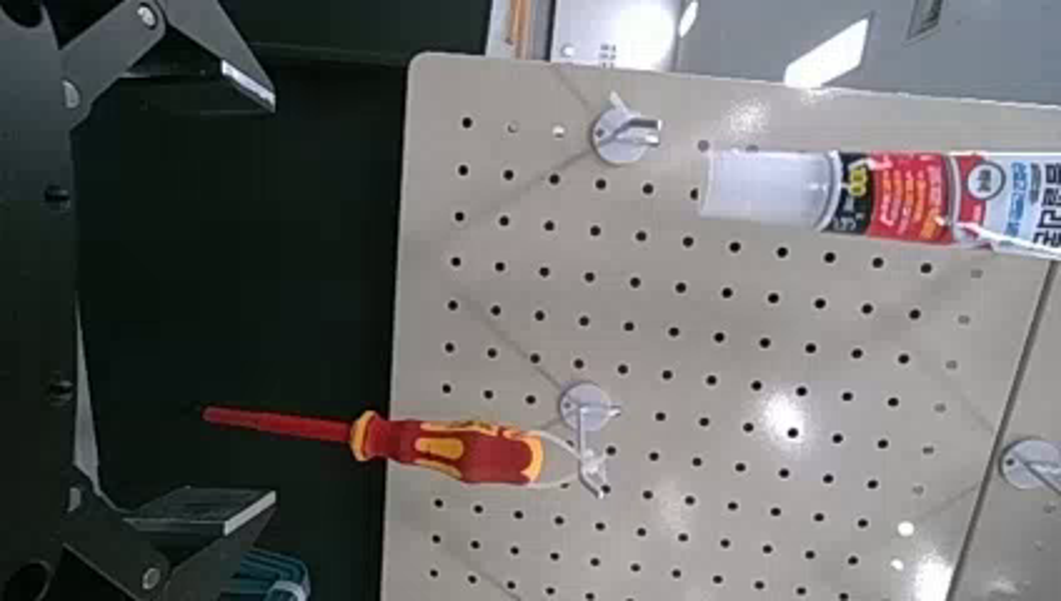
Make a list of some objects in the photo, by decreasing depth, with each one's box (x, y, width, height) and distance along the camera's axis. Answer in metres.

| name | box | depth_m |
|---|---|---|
| metal pegboard hook | [561, 383, 60, 115] | 0.359 |
| beige pegboard | [383, 55, 678, 546] | 0.352 |
| metal pegboard hook | [591, 93, 72, 72] | 0.325 |
| red yellow screwdriver | [203, 406, 340, 80] | 0.275 |

